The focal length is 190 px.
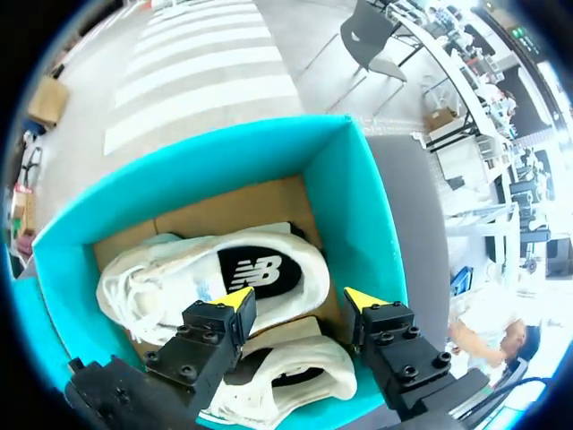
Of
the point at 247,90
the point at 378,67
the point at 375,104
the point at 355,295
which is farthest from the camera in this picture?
the point at 375,104

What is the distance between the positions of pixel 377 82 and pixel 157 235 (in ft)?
6.67

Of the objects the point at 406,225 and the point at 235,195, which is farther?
the point at 406,225

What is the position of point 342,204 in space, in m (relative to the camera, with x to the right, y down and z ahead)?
(0.041, -0.015, 0.174)

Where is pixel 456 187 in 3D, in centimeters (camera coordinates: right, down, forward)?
(171.8, -35.9, 151.3)

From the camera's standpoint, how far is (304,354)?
0.15 m

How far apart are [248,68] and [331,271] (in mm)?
1494

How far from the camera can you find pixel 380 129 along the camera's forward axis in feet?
4.28

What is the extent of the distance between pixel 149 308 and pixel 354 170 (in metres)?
0.24

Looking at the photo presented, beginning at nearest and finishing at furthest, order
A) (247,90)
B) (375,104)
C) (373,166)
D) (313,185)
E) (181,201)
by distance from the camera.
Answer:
1. (373,166)
2. (181,201)
3. (313,185)
4. (247,90)
5. (375,104)

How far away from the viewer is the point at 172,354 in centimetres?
4.3

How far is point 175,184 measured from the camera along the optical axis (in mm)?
132

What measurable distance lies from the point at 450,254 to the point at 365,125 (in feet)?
4.95

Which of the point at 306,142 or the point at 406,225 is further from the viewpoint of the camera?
the point at 406,225

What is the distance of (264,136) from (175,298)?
6.69 inches

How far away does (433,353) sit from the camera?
4.3 cm

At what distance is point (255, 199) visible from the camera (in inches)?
9.10

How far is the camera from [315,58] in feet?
3.92

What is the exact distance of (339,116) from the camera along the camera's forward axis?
0.395ft

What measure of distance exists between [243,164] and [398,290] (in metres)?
0.17

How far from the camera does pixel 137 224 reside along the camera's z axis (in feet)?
0.60

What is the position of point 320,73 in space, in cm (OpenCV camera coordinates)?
(17.9, -121.1, 119.5)

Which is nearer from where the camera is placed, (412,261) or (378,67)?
(412,261)
